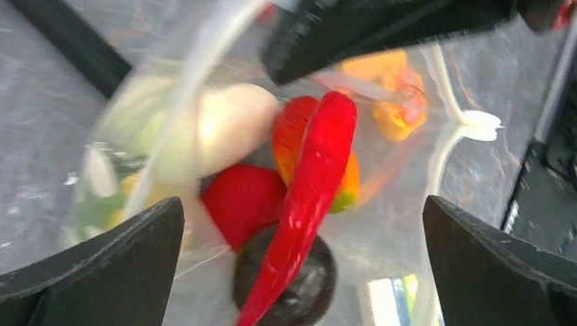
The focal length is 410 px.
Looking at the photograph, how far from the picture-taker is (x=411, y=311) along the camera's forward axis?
0.32 m

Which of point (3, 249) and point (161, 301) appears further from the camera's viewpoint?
point (3, 249)

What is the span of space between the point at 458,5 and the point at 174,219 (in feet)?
0.37

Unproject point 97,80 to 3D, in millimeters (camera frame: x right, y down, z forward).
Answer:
(-156, -68, 342)

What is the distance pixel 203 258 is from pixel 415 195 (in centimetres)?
19.7

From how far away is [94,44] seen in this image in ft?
1.15

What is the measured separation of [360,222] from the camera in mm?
365

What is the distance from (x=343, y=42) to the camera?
0.423 feet

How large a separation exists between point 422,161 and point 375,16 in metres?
0.29

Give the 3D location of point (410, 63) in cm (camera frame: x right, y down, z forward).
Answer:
(11.7, -9.5, 38.7)

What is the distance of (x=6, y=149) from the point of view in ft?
1.12

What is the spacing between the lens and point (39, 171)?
341 mm

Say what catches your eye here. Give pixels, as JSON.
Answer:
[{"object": "red chili", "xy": [308, 192]}]

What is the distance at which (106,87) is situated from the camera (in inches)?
13.44

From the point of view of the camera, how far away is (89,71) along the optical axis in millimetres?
343

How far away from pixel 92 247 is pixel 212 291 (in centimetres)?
24.7

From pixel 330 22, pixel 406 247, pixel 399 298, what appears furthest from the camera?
pixel 406 247

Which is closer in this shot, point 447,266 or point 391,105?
point 447,266
